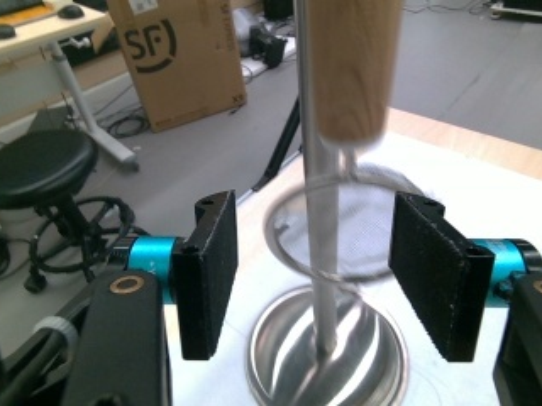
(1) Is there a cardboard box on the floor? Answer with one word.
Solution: Yes
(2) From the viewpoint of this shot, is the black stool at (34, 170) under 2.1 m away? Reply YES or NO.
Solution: YES.
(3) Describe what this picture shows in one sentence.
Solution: Two black gripper fingers with teal parts frame a metal stand with a round base and a hanging wood-handled mesh strainer on a white surface, with a black stool and a cardboard box behind.
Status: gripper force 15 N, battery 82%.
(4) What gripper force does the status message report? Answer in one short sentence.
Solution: The reported gripper force is 15 N.
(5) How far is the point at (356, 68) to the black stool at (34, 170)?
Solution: The distance of the point at (356, 68) from the black stool at (34, 170) is about 1.03 m.
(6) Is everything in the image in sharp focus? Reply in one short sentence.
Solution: No, the hanging wood-handled item looks blurred.
